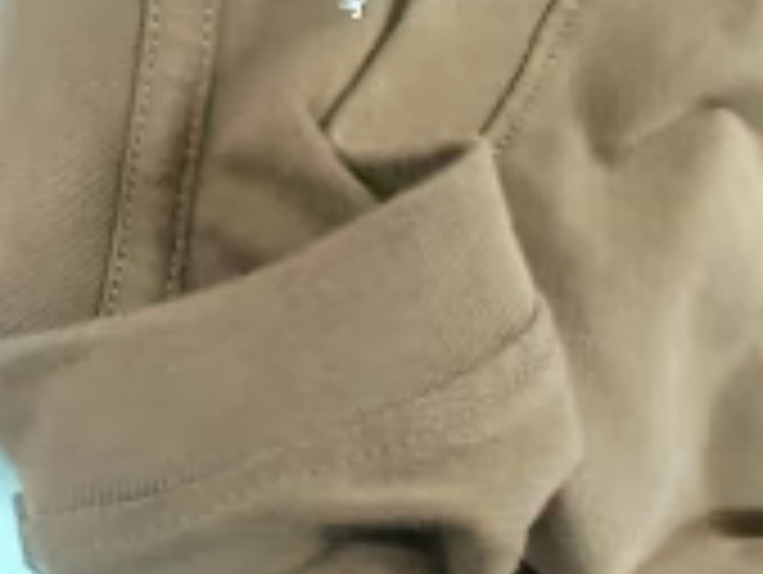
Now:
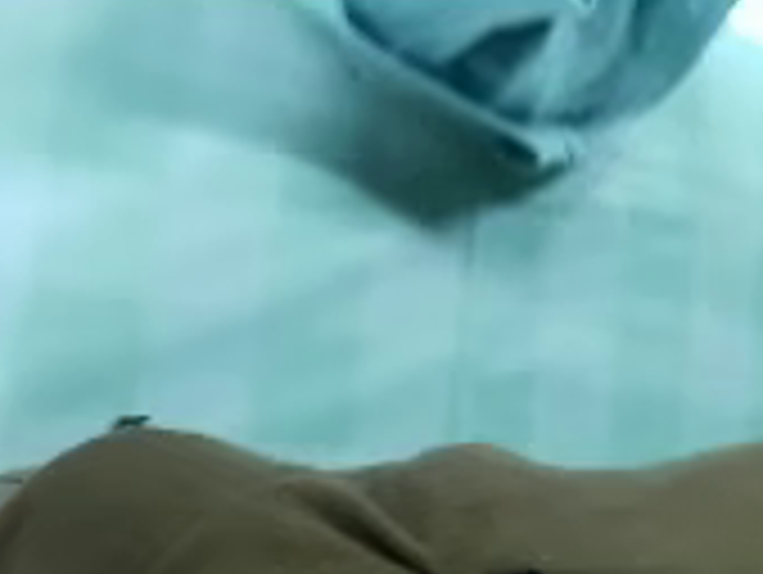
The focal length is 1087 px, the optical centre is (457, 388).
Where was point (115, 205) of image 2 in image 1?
out of view
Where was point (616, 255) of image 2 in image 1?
out of view
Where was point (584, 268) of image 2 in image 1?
out of view
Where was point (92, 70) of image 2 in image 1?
out of view
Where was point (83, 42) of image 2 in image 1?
out of view
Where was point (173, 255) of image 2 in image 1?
out of view
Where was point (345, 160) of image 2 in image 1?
out of view
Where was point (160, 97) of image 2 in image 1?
out of view
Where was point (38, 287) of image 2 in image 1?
out of view
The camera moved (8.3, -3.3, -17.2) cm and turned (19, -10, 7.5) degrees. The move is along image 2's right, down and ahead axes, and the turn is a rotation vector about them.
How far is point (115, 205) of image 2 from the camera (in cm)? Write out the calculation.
In image 1: out of view, so can't triangulate
Estimated depth ≈ 35.9 cm
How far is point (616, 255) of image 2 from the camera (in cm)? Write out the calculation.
In image 1: out of view, so can't triangulate
Estimated depth ≈ 46.1 cm
